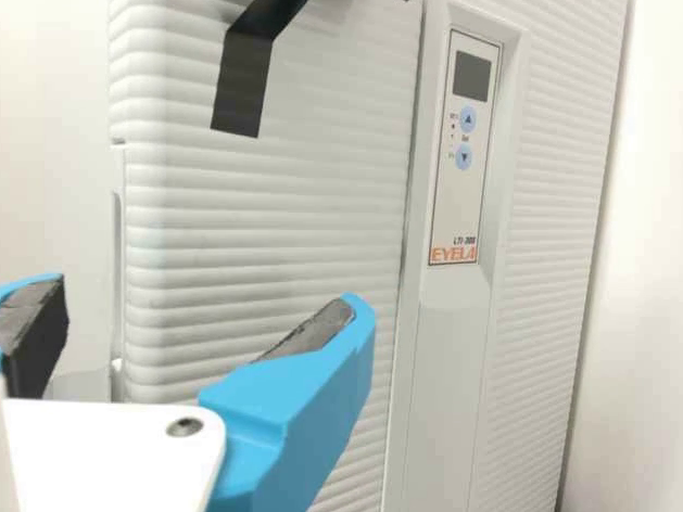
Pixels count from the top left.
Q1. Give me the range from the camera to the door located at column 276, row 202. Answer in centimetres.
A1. approx. 20.4 cm

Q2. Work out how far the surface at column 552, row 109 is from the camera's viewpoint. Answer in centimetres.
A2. approx. 30.3 cm

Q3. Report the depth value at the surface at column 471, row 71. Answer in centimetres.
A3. approx. 25.5 cm

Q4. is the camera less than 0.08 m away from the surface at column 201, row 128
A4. no

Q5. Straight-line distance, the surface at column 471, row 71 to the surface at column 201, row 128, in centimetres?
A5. approx. 14.9 cm

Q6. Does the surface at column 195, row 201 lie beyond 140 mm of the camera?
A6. yes

